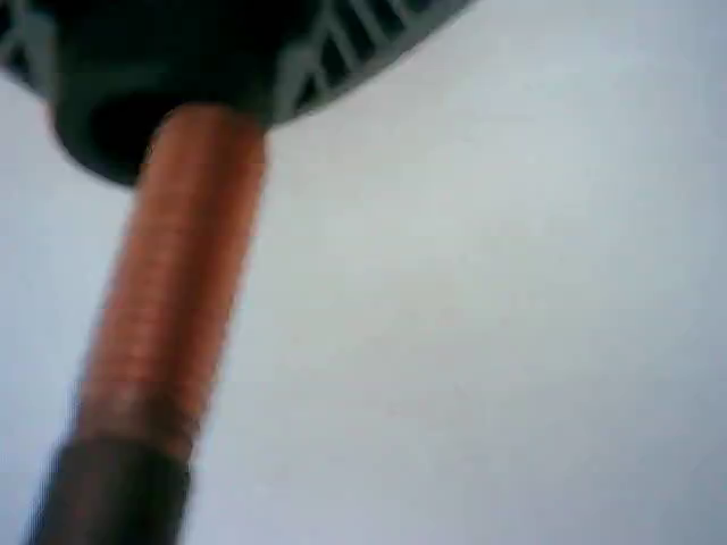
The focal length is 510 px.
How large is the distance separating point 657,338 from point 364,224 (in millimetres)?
169

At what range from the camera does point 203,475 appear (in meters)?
0.207

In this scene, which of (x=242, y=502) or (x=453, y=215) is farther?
(x=453, y=215)

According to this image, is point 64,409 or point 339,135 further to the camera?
point 339,135

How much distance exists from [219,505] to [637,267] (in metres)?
0.240

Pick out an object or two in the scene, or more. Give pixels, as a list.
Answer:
- dark brown sleeve [108, 494]
- finely threaded copper shaft [182, 284]

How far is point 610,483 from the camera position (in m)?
0.230

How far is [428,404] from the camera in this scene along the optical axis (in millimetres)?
241

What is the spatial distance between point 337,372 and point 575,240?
154 millimetres

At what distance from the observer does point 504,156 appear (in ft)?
0.996

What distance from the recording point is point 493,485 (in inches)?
8.73

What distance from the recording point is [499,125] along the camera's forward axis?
1.000 ft

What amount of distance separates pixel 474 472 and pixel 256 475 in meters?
0.093

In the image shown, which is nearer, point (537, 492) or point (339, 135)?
point (537, 492)

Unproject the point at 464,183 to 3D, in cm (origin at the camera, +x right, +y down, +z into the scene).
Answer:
(6.3, -4.8, 30.2)

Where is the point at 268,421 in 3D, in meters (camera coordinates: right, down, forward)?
(-0.038, 0.069, 0.225)

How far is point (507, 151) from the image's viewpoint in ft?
0.996

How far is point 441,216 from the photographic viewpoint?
0.981ft
